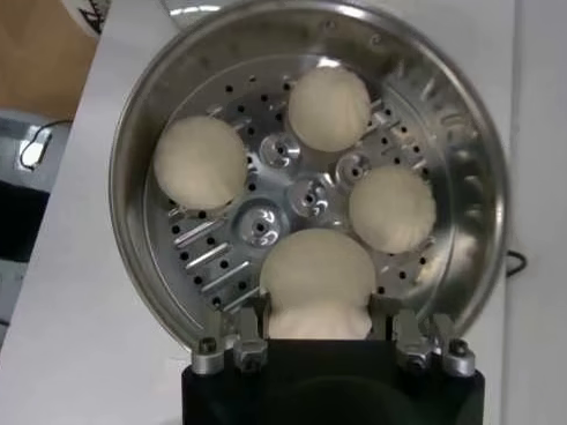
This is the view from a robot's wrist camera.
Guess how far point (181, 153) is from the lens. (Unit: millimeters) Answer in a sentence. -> Point (181, 153) has a depth from the camera of 276mm.
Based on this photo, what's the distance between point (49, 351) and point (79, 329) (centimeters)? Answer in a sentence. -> The distance from point (49, 351) to point (79, 329) is 3.6cm.
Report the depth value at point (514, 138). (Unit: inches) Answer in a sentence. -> Point (514, 138) sits 21.3in from the camera.
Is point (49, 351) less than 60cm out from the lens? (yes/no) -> Yes.
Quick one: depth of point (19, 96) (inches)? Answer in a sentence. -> Seen from the camera, point (19, 96) lies at a depth of 48.6in.
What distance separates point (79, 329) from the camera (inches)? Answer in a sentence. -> Along the camera's viewing axis, point (79, 329) is 16.9in out.
